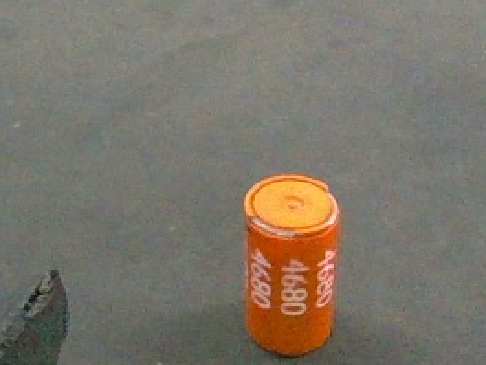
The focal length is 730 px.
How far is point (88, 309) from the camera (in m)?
0.393
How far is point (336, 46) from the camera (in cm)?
71.4
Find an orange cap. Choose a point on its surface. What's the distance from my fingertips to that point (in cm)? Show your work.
Where the fingertips would meet: at (336, 289), depth ≈ 10.1 cm
Orange cap: at (292, 263), depth ≈ 33.6 cm
Ahead = object depth - fingertip depth = 33.6 - 10.1 = 23.5 cm
Right of the fingertips ≈ 0.0 cm
Down from the fingertips ≈ 4.1 cm
Straight-line distance = sqrt(ahead^2 + right^2 + down^2) = sqrt(23.5^2 + 0.0^2 + 4.1^2) = 23.9 cm
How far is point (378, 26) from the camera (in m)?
0.759
